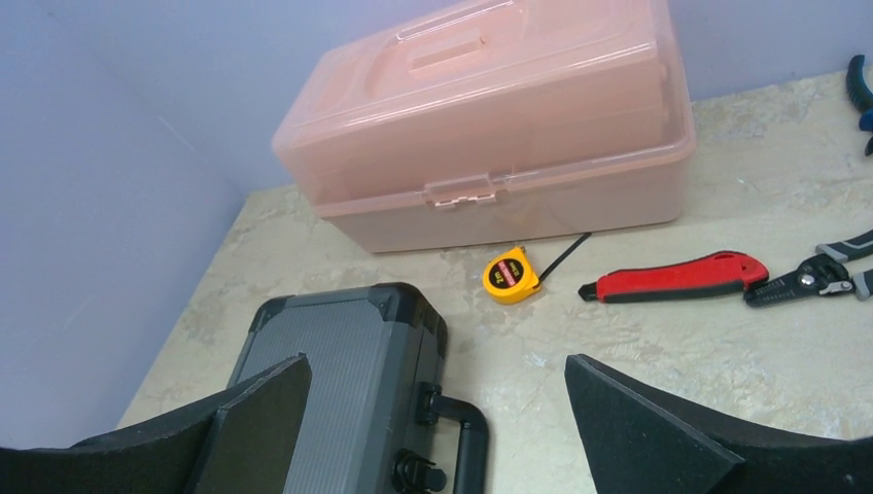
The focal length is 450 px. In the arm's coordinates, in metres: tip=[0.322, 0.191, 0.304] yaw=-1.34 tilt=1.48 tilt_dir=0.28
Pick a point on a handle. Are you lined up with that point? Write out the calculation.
Handle: pixel (723, 273)
Going straight down, the gripper lands: below the picture
Offset right in the picture ≈ 0.156 m
Offset up in the picture ≈ 0.177 m
Picture right, in the arm's axes = (cos(yaw), sin(yaw)) = (cos(-1.34), sin(-1.34)) = (0.229, -0.973)
Picture up, in the arm's axes = (-sin(yaw), cos(yaw)) = (0.973, 0.229)
Move = offset right × picture right + offset up × picture up = 0.156 × (0.229, -0.973) + 0.177 × (0.973, 0.229) = (0.208, -0.111) m
New position = tip + move = (0.322, 0.191) + (0.208, -0.111) = (0.530, 0.080) m
Length of the move = √(0.208² + (-0.111)²) = 0.236 m
Lined up (within 0.02 m)? 0.236 ≥ 0.02, so no
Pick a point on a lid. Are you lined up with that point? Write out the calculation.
Lid: pixel (450, 108)
Going straight down, the gripper lands: below the picture
Offset right in the picture ≈ -0.024 m
Offset up in the picture ≈ 0.292 m
Picture right, in the arm's axes = (cos(yaw), sin(yaw)) = (cos(-1.34), sin(-1.34)) = (0.229, -0.973)
Picture up, in the arm's axes = (-sin(yaw), cos(yaw)) = (0.973, 0.229)
Move = offset right × picture right + offset up × picture up = -0.024 × (0.229, -0.973) + 0.292 × (0.973, 0.229) = (0.279, 0.090) m
New position = tip + move = (0.322, 0.191) + (0.279, 0.090) = (0.601, 0.281) m
Length of the move = √(0.279² + 0.090²) = 0.293 m
Lined up (within 0.02 m)? 0.293 ≥ 0.02, so no
